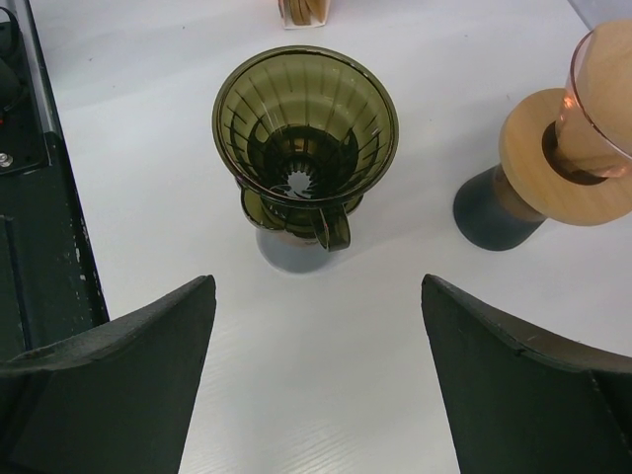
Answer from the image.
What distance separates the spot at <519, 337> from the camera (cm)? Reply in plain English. The spot at <519, 337> appears at a camera distance of 8.6 centimetres.
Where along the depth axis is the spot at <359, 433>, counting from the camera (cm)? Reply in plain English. The camera sees the spot at <359, 433> at a depth of 35.7 centimetres.
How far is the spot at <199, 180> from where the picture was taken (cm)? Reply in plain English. The spot at <199, 180> has a depth from the camera of 42.4 centimetres.
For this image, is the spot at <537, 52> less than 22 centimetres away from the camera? no
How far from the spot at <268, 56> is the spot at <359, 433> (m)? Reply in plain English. The vector from the spot at <359, 433> to the spot at <268, 56> has a length of 0.323 metres.
